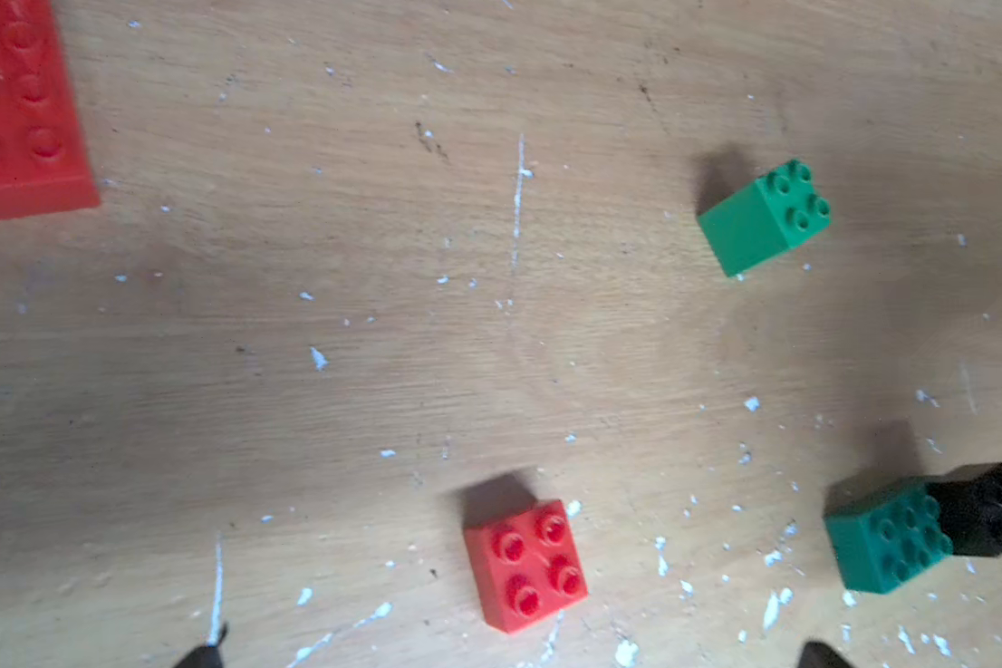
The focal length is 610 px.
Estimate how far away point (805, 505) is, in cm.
28.0
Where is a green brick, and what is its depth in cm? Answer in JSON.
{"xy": [775, 213], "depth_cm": 26.1}
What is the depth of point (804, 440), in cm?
28.9
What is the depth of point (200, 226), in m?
0.20
